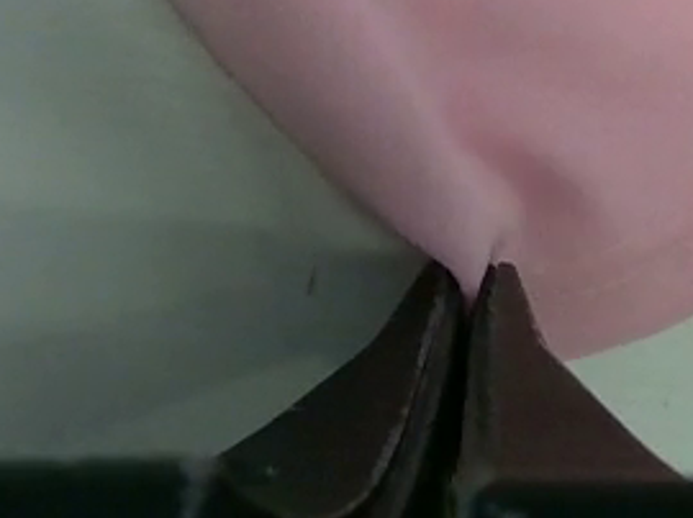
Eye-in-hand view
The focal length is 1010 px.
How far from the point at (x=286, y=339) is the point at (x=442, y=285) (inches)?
roughly 1.2 in
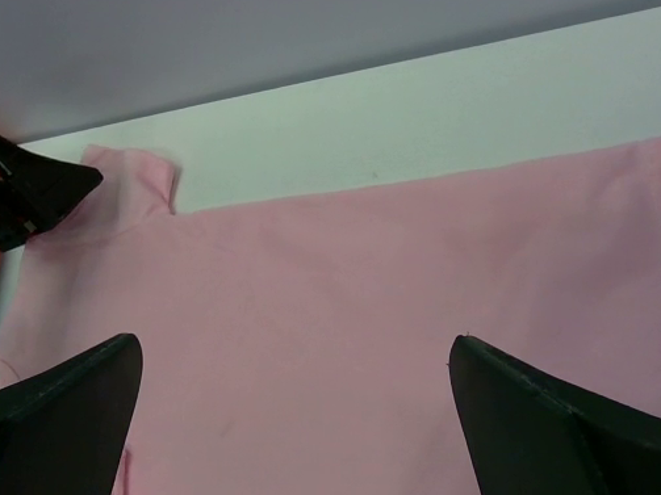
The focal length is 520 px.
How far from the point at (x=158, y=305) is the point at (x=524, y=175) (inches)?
roughly 11.5 in
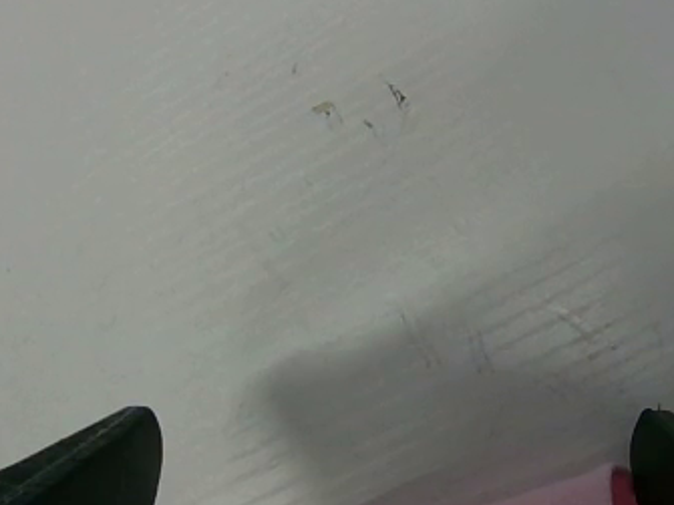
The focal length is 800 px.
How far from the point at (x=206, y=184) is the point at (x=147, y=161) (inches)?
roughly 0.6 in
